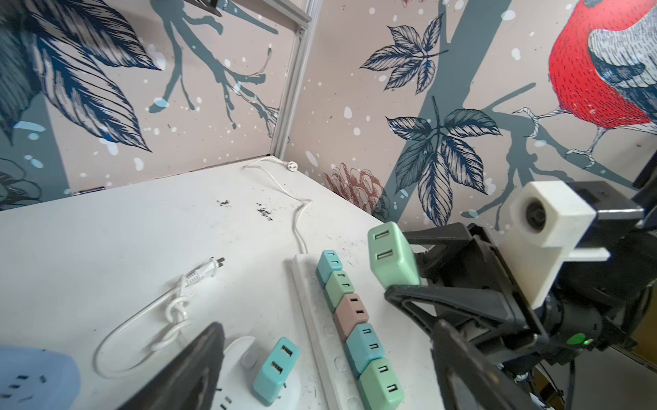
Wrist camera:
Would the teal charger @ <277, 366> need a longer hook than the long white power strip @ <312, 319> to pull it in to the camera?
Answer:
no
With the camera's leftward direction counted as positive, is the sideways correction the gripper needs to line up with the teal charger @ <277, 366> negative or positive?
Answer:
positive
